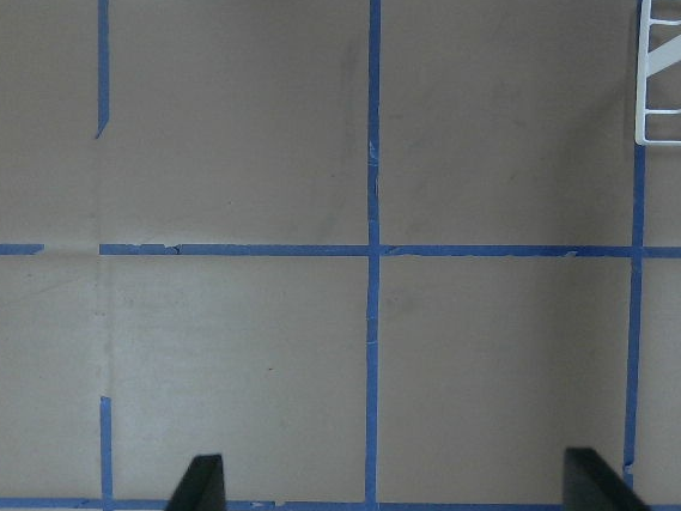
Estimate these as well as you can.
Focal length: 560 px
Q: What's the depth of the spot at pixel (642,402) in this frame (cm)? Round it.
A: Somewhere near 50 centimeters.
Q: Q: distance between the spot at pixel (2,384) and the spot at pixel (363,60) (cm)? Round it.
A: About 45 centimeters, straight-line.
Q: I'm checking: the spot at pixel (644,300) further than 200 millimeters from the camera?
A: yes
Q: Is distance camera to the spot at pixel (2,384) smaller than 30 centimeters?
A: no
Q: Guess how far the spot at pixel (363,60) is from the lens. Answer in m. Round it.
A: The spot at pixel (363,60) sits about 0.50 meters away.
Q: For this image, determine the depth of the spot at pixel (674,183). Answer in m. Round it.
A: 0.49 meters, roughly.
